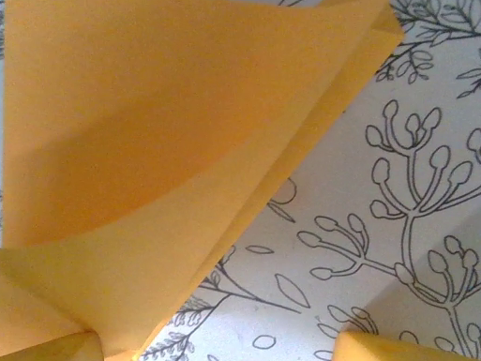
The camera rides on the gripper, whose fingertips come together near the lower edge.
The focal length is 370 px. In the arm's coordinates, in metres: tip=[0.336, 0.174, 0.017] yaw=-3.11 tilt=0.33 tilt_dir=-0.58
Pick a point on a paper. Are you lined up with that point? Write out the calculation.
Paper: pixel (175, 176)
Where the gripper would land: (227, 334)
Offset right in the image: about -0.008 m
Offset up in the image: about 0.045 m
Image right, in the arm's axes = (cos(yaw), sin(yaw)) = (cos(-3.11), sin(-3.11)) = (-1.000, -0.032)
Image up, in the arm's axes = (-sin(yaw), cos(yaw)) = (0.032, -1.000)
Move = offset right * image right + offset up * image up = -0.008 * (-1.000, -0.032) + 0.045 * (0.032, -1.000) = (0.009, -0.045) m
Goal = tip + move = (0.336, 0.174) + (0.009, -0.045) = (0.345, 0.129) m
Length of the move = sqrt(0.009^2 + (-0.045)^2) = 0.046 m
Lined up (within 0.02 m)? 0.046 >= 0.02, so no
